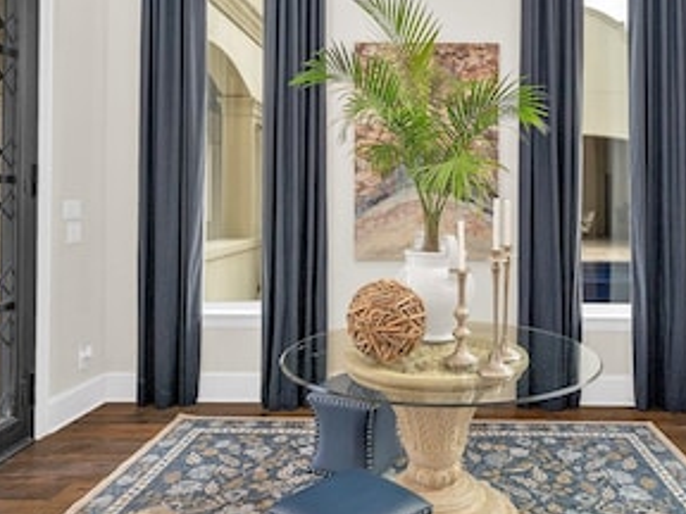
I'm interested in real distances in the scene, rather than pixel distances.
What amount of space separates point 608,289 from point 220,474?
2.56 meters

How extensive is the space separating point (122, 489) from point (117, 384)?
1.28 meters

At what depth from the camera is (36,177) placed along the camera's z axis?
3507mm

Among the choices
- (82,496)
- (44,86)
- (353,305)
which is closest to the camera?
(353,305)

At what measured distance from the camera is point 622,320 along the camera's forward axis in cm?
368

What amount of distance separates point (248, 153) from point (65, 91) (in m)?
1.08

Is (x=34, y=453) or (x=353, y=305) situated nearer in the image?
(x=353, y=305)

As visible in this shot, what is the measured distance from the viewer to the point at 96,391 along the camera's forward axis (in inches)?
160

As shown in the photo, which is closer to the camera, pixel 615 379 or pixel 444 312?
pixel 444 312

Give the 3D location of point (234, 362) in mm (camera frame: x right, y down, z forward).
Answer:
(-646, 648, 4091)

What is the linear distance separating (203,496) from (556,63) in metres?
2.97

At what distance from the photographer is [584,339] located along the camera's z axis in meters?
3.70

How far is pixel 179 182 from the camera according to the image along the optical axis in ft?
12.8

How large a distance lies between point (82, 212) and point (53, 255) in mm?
335

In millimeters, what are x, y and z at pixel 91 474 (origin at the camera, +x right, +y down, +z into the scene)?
(-1137, 997, 3173)

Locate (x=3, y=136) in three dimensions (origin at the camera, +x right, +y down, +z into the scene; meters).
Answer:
(-1.68, -0.64, 3.31)

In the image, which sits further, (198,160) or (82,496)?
(198,160)

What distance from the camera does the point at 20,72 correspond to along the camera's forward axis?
132 inches

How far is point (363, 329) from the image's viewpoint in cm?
222

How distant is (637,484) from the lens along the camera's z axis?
2.67m

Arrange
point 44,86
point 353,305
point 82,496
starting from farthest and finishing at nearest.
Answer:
point 44,86
point 82,496
point 353,305

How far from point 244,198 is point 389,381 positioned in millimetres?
2341

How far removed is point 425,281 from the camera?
236 cm
